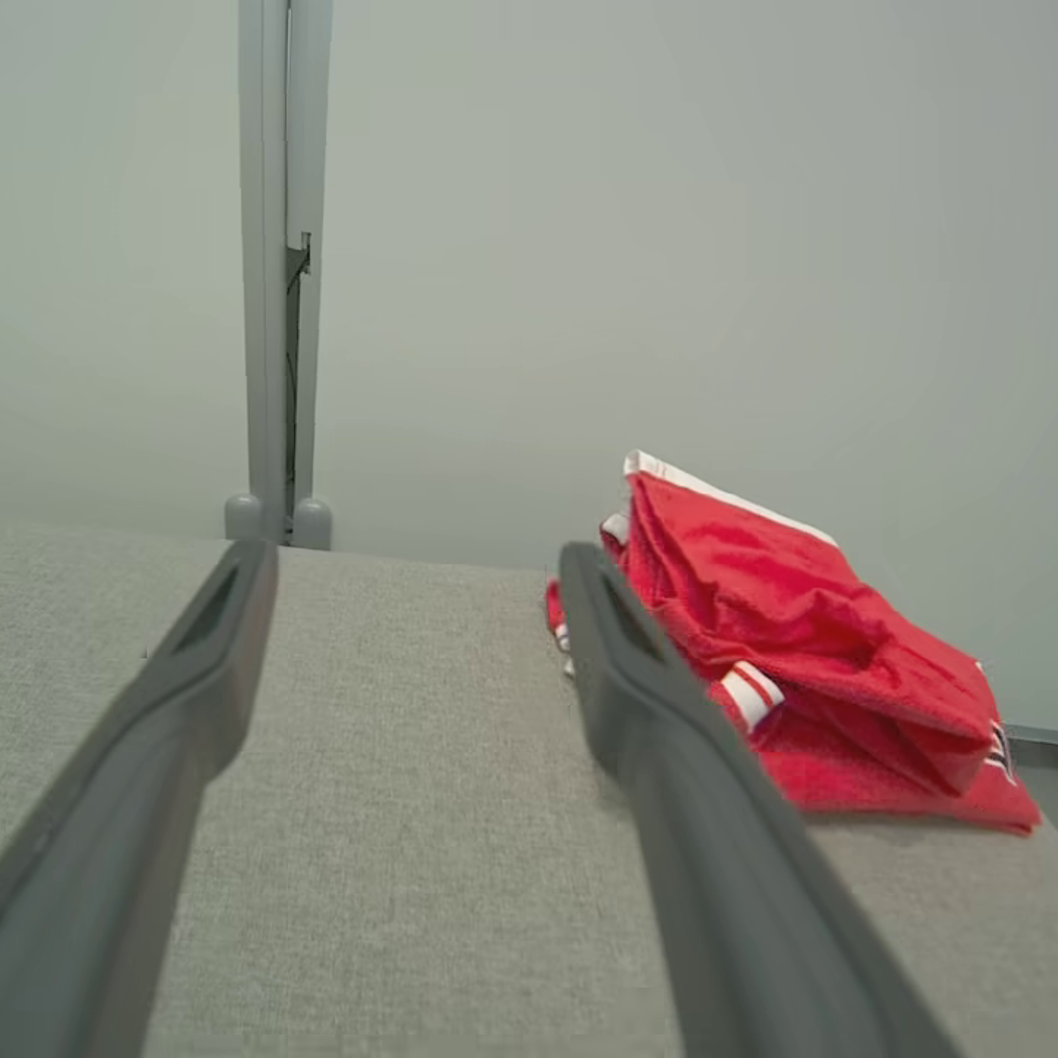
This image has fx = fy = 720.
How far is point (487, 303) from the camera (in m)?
0.64
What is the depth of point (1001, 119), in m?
0.55
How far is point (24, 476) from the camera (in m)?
0.74
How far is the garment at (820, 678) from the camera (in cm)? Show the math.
Physical size ≈ 22.2 cm
Opposite edges: (625, 517), (1005, 832)
Apparent size = √((1005 − 625)² + (832 − 517)²) = 494 px
Distance = focal length × physical size ÷ apparent size = 720 × 22.2 ÷ 494 = 32.4 cm
